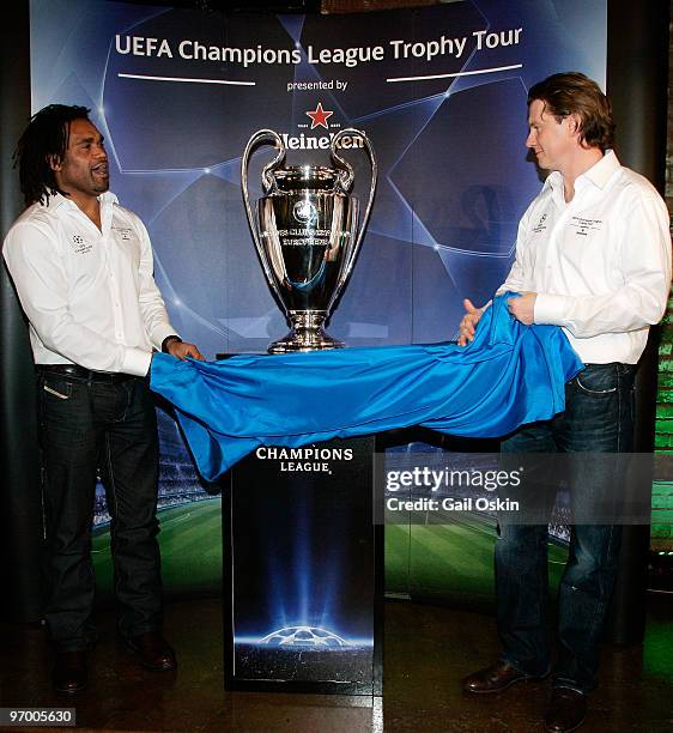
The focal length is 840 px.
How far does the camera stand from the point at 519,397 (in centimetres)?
219

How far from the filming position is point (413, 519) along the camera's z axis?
3.22m

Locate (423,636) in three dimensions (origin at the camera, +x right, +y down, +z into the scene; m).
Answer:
(0.30, 0.94, 2.94)

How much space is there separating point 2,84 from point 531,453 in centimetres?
212

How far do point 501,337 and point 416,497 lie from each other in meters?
1.20

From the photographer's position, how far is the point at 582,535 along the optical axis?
2.23 meters

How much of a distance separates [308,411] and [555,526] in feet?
4.49

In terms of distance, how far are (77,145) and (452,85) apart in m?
1.35

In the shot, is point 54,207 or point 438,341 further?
point 438,341

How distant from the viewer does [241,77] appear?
3135mm

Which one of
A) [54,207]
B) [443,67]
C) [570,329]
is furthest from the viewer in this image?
[443,67]

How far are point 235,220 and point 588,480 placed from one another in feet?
5.49

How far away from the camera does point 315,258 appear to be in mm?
2469

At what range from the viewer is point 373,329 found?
3.18m

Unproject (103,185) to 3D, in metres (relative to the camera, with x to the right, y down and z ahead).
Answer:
(-0.70, -0.55, 2.54)

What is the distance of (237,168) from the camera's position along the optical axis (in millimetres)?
3182

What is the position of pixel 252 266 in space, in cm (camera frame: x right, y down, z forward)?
(-32, -38, 322)

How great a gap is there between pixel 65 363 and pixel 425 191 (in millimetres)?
1438

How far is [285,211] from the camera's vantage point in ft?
7.97

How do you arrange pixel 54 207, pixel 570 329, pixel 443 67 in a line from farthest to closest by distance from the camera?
pixel 443 67 → pixel 54 207 → pixel 570 329

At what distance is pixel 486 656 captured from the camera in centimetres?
277

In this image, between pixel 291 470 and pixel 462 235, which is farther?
pixel 462 235

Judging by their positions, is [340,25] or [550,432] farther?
[340,25]
